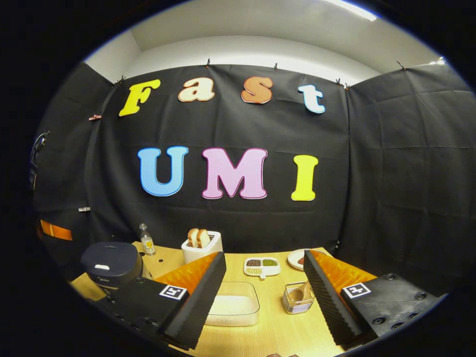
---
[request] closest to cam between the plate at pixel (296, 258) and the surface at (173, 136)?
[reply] The nearer one is the plate at pixel (296, 258).
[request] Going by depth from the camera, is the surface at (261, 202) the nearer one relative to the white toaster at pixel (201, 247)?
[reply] no
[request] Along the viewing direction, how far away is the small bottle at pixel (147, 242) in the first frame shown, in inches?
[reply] 25.0 inches, roughly.
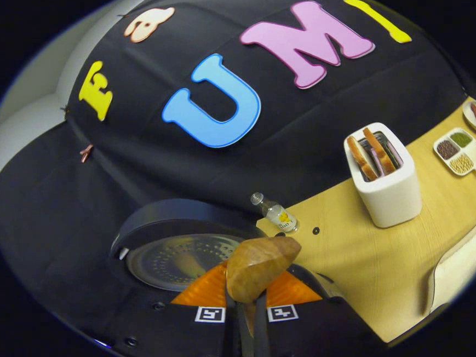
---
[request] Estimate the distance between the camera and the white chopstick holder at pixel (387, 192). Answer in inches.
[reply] Its depth is about 8.4 inches.
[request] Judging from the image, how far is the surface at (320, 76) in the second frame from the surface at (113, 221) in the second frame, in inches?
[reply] About 47.8 inches apart.
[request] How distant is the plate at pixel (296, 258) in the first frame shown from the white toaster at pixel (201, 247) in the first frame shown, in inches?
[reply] About 18.4 inches apart.
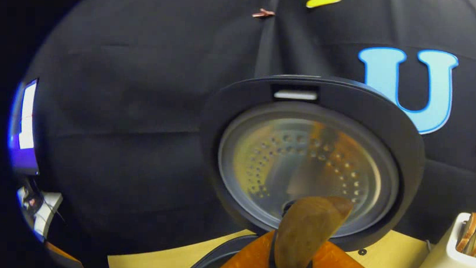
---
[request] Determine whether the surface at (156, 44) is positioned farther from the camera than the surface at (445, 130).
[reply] yes
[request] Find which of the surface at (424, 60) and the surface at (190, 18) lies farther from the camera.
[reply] The surface at (190, 18), I'd say.
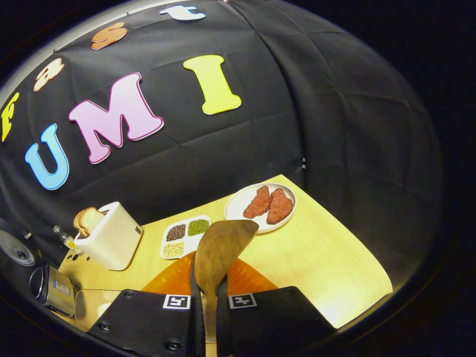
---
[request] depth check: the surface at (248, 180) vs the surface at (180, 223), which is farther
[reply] It would be the surface at (248, 180).
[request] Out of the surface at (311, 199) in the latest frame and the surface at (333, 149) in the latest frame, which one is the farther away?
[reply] The surface at (333, 149) in the latest frame is further.
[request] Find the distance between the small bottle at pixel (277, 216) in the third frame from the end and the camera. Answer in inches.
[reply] Close to 19.8 inches.
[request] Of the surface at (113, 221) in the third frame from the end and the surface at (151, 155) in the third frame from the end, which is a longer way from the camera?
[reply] The surface at (113, 221) in the third frame from the end is further.
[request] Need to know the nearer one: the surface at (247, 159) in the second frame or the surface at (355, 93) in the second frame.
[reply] That would be the surface at (355, 93) in the second frame.
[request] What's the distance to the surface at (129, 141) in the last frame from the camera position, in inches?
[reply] Approximately 18.9 inches.
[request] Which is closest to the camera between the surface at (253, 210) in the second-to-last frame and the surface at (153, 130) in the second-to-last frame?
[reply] The surface at (253, 210) in the second-to-last frame sits closer.
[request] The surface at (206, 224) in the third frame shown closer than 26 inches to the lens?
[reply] no
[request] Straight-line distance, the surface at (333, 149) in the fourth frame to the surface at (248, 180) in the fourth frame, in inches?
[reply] Straight line: 18.3 inches.
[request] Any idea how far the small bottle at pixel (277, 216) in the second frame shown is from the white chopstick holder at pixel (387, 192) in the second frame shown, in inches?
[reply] Straight line: 13.2 inches.
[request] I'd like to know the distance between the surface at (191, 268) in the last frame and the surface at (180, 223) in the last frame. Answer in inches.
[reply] Roughly 16.0 inches in a straight line.
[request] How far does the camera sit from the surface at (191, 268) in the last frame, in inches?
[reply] Roughly 3.8 inches from the viewpoint.
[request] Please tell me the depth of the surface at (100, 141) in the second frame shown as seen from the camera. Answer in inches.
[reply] Around 26.9 inches.
